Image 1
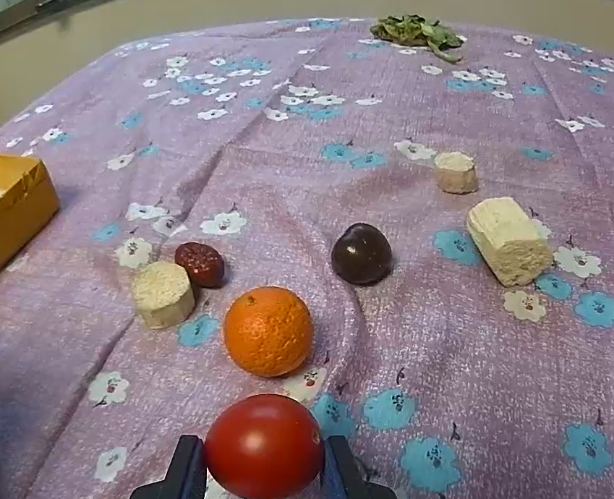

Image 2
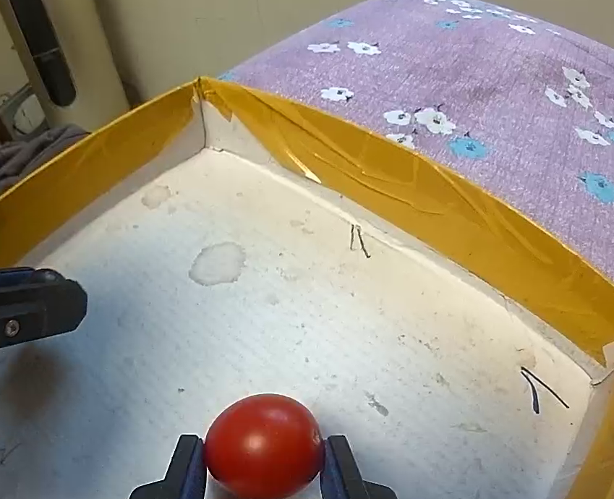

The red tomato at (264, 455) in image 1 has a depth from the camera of 98 mm.
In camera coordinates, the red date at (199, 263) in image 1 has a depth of 202 mm.
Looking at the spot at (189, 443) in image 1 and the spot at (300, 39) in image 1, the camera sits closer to the spot at (189, 443) in image 1.
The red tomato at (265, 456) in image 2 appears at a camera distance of 98 mm.
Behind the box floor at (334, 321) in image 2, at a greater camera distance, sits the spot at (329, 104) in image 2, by 117 mm.
